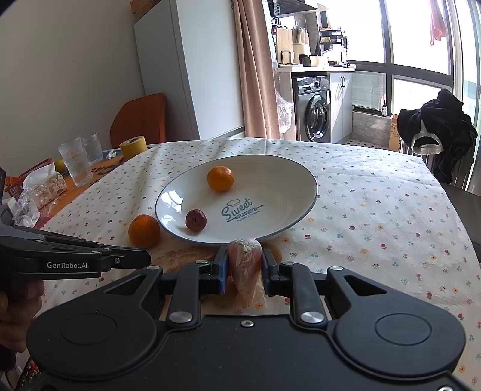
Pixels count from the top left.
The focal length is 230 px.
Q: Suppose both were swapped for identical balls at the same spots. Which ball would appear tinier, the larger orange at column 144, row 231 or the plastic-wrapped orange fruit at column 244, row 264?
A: the larger orange
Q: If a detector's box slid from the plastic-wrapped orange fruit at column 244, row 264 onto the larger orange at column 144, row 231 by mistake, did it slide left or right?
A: left
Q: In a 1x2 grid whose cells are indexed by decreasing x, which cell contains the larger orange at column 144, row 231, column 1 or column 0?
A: column 1
